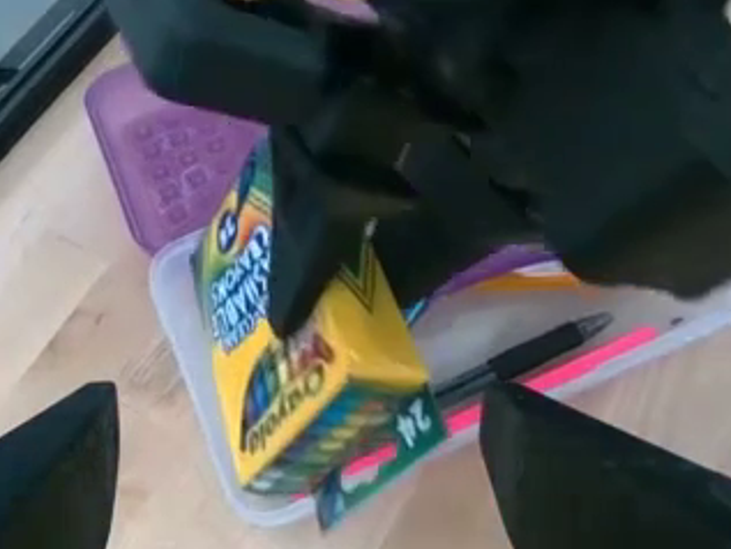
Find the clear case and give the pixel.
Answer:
[199,337]

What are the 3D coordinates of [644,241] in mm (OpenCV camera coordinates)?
(52, -6, 153)

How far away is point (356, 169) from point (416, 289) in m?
0.066

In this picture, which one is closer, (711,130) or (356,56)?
(711,130)

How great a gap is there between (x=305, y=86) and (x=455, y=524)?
0.204 meters

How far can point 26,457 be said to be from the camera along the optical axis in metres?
0.075

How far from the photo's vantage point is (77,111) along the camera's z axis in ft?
1.427

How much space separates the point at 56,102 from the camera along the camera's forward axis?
441mm

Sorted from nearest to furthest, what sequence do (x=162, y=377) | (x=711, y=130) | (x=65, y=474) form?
(x=65, y=474)
(x=711, y=130)
(x=162, y=377)

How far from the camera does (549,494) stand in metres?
0.092

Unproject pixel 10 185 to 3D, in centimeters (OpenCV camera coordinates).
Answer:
(-20.8, -5.3, 41.1)

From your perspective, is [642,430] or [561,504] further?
[642,430]

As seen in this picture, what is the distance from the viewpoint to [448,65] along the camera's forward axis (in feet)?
0.557

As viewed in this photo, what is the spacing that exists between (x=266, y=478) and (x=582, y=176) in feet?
0.490

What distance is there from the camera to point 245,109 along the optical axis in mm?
149

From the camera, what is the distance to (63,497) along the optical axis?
0.077 meters

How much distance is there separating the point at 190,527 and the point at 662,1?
0.250 m

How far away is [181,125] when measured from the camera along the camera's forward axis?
0.394 meters
